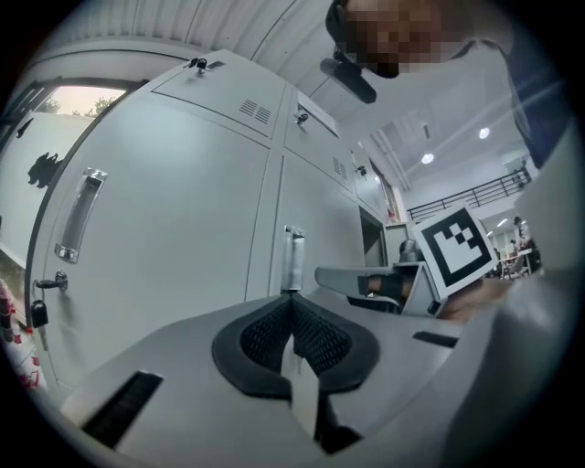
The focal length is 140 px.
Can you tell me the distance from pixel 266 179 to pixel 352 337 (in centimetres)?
22.2

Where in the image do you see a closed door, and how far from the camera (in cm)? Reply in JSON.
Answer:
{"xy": [175, 229], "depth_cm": 12.4}

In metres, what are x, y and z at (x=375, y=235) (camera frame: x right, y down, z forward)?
(0.391, 0.028, 0.582)

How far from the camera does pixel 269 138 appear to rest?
0.806 ft

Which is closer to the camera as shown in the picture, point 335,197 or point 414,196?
point 335,197

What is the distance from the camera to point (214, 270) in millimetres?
140

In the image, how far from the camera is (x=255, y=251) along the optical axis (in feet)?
0.576

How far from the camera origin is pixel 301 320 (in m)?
0.088

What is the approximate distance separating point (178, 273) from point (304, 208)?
0.214 metres

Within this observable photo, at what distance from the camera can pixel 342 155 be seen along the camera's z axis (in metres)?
0.445

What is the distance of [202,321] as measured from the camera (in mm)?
61

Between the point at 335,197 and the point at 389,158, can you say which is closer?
the point at 335,197

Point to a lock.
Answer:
(37,307)

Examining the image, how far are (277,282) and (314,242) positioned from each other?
0.101 metres

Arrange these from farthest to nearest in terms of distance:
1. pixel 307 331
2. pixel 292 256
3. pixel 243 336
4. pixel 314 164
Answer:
pixel 314 164, pixel 292 256, pixel 307 331, pixel 243 336

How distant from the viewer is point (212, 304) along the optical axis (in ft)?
0.420

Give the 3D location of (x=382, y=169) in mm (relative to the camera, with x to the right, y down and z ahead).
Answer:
(3368, -2202, 4296)

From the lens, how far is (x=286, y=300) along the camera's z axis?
9.6cm

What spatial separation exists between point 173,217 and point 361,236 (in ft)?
1.350
